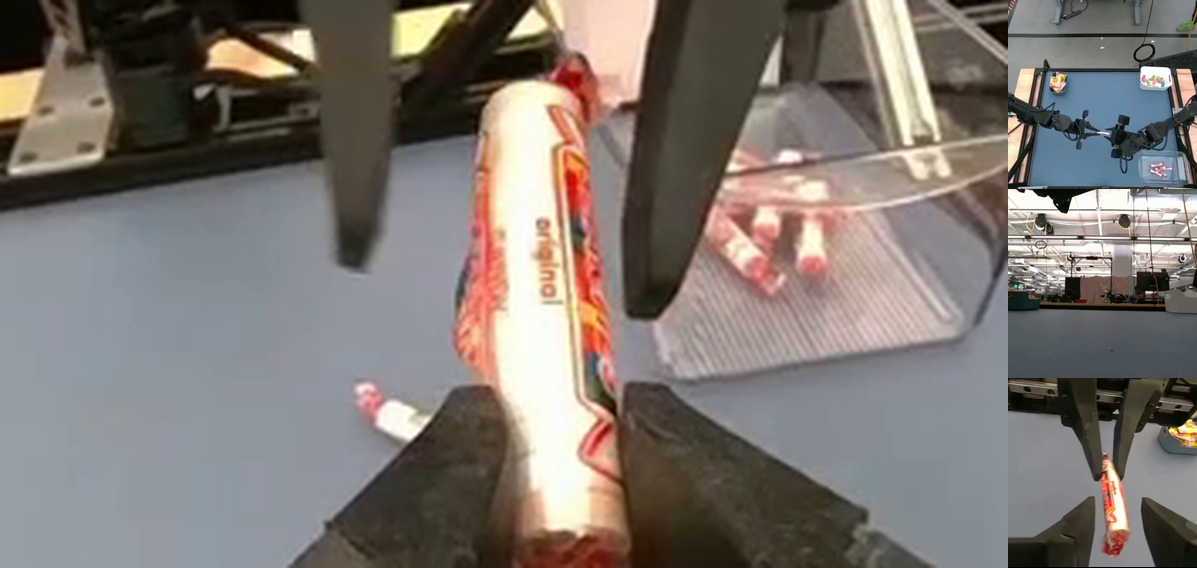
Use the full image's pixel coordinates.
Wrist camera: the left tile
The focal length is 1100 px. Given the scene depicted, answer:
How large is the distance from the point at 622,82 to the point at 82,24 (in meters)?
0.27

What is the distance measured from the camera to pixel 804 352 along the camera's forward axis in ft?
1.40

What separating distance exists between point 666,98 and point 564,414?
4.3cm

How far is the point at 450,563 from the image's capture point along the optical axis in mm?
70

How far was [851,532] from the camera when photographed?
0.07 meters

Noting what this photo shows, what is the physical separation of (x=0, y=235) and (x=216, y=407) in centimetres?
19.8

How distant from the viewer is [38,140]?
58.1 centimetres

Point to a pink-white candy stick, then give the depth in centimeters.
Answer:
[537,309], 11.1 centimeters

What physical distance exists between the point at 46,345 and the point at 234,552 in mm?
162

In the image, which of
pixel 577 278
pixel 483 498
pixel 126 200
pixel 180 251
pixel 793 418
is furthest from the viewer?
pixel 126 200

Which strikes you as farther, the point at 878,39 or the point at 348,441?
the point at 878,39

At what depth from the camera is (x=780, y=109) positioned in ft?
1.89

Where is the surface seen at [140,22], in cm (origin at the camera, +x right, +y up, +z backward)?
(-18.5, 13.2, -54.4)

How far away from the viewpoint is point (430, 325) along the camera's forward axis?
0.46m

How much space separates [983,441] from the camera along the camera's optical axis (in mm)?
387

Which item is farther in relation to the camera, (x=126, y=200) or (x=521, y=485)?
(x=126, y=200)

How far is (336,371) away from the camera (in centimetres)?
44.6

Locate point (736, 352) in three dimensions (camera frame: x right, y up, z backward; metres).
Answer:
(0.090, -0.027, -0.427)
